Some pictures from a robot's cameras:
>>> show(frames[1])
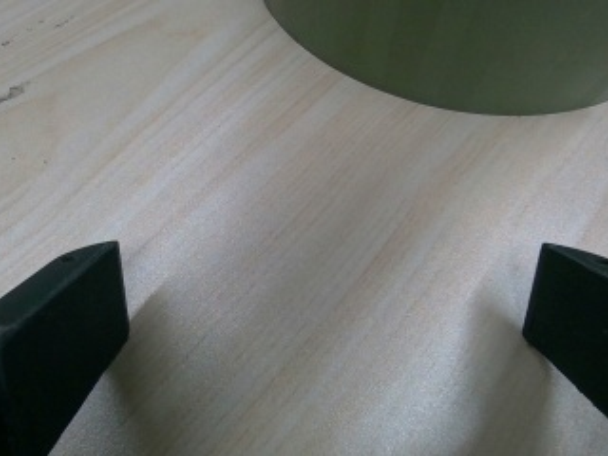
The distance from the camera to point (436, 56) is 11 cm.
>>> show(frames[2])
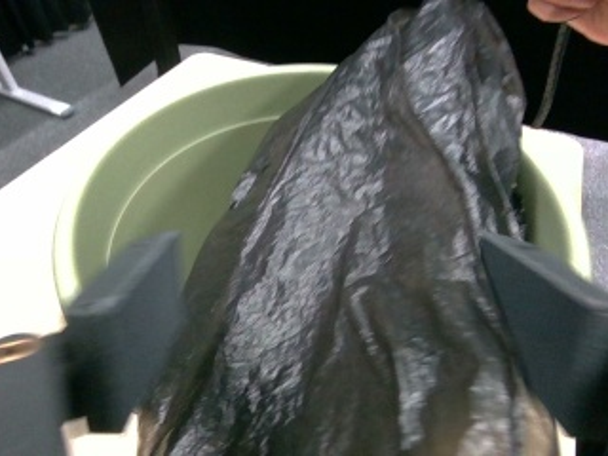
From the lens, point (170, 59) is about 170 cm away.
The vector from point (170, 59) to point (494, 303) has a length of 186 cm.
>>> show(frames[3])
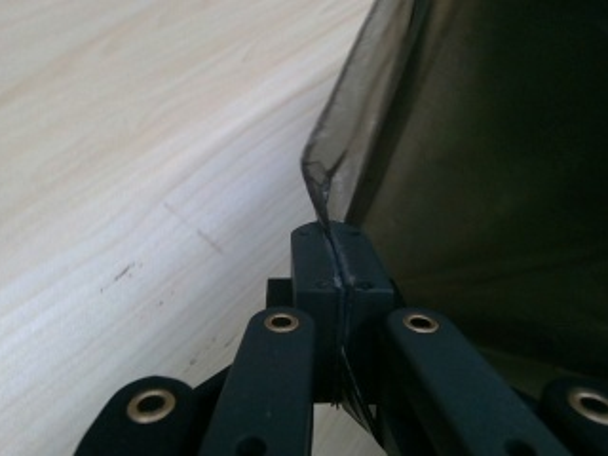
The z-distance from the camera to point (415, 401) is 6 cm.
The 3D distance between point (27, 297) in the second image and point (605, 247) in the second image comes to 146 cm.
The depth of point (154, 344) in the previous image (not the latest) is 8 cm.
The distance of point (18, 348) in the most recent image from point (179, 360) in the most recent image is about 7 cm.
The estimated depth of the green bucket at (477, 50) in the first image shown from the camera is 11 cm.
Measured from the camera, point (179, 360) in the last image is 19 cm away.
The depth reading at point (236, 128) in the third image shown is 27 cm.
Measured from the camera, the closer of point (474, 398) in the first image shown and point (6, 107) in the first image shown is point (474, 398) in the first image shown.
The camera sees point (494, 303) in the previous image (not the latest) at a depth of 10 cm.
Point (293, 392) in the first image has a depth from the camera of 9 cm.
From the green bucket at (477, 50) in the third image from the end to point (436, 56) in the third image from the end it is 1 cm.
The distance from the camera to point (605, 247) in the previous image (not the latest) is 126 cm.
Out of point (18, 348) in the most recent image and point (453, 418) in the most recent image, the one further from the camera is point (18, 348) in the most recent image.
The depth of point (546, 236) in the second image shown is 18 cm.
